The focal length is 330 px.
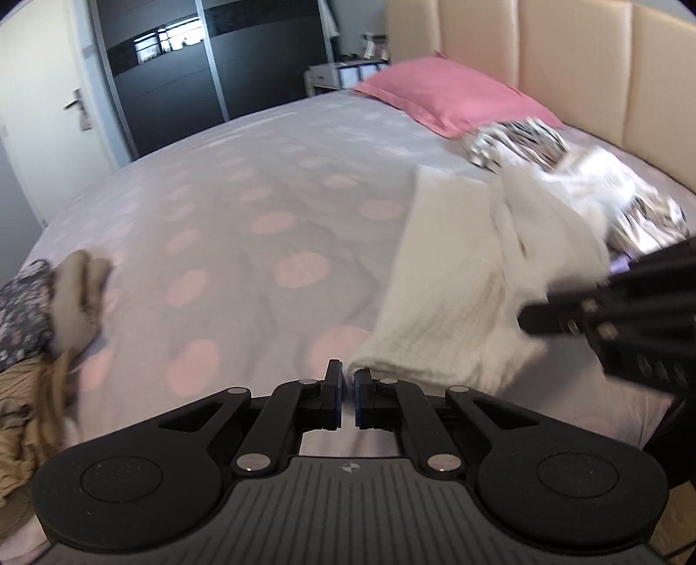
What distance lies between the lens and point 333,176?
0.668m

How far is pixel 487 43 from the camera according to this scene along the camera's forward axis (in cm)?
96.3

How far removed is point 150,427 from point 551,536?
0.092m

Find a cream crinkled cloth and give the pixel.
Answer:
(461, 278)

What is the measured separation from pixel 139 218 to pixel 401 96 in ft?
3.192

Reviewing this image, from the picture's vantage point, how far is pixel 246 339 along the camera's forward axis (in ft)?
1.187

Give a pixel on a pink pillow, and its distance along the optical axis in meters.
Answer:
(448, 98), 0.852 meters

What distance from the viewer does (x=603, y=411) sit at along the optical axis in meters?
0.233

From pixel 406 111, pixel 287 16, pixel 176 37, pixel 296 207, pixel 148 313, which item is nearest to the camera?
pixel 148 313

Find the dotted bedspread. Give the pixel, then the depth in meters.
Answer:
(244, 226), 0.559 meters

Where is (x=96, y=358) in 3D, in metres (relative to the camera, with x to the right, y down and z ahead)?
(-0.367, 0.097, 0.363)

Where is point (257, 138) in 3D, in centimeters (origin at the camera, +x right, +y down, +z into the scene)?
(-31.8, -53.5, 101.5)

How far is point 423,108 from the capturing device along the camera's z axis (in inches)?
36.53

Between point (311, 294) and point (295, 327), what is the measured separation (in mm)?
56

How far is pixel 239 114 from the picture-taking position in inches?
84.19

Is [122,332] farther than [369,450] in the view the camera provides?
Yes

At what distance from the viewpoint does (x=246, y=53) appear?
185.9 centimetres

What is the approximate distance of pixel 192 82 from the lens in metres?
1.818

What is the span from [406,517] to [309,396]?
63mm

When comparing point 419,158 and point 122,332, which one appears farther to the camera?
point 419,158
